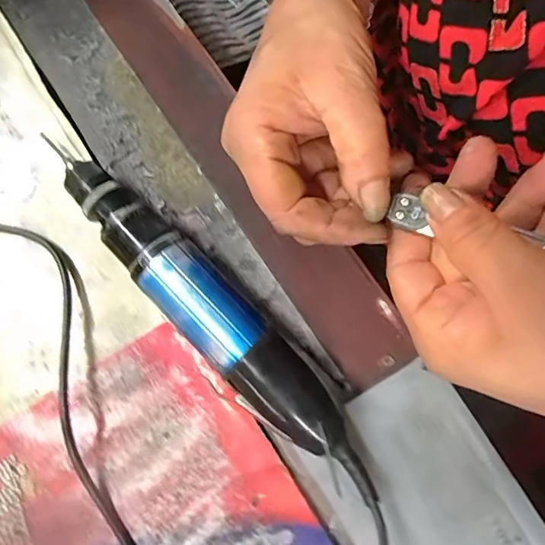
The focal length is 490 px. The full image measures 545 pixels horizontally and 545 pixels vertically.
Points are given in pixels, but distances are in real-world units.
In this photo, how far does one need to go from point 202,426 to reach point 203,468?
2.3 cm

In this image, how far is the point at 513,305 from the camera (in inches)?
6.53

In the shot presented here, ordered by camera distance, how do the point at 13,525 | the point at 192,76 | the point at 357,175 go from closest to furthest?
the point at 357,175 → the point at 13,525 → the point at 192,76

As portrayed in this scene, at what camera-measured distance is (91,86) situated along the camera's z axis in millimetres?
328

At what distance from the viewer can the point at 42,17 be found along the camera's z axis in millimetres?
337

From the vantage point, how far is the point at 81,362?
0.291m

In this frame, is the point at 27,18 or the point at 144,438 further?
the point at 27,18

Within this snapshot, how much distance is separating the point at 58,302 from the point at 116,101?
0.446ft

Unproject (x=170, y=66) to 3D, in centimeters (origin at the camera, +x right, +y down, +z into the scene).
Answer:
(-6.7, -13.5, 32.5)

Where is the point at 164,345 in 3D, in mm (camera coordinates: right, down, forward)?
(-64, 44, 294)

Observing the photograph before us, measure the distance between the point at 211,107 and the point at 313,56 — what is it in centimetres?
14.0

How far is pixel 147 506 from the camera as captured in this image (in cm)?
27.7

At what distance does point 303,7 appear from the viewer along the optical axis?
0.690 ft

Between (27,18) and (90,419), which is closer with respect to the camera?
(90,419)

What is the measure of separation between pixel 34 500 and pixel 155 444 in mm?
72

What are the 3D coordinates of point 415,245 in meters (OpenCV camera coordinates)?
(0.061, -0.012, 0.212)

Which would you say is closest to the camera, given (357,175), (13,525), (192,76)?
(357,175)

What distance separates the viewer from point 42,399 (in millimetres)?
288

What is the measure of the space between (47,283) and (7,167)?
8.1cm

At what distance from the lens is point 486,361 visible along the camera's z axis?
0.581 ft

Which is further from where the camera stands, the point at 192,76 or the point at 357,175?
the point at 192,76

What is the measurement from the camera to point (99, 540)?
0.274 m

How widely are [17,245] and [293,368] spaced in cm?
18.5
